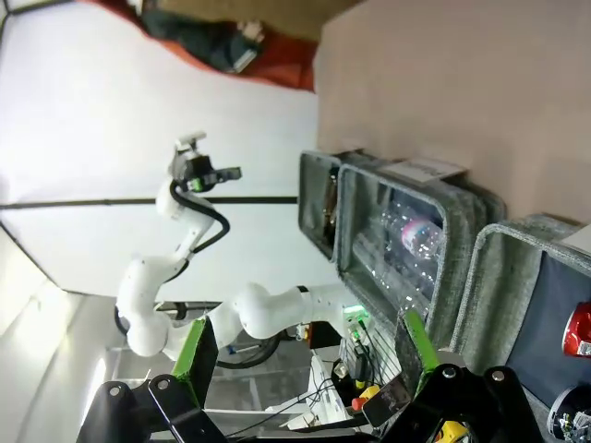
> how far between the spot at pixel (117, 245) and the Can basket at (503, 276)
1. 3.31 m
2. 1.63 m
2.
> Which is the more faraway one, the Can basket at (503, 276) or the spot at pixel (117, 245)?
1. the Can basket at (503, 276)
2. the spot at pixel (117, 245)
2.
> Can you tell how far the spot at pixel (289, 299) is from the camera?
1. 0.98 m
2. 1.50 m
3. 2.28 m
1.
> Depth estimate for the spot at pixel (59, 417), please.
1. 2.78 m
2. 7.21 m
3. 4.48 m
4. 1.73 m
4.
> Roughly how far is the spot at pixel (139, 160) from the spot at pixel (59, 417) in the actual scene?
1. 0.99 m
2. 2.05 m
2.
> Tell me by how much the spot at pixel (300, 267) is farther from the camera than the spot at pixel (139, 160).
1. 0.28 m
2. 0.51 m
2.
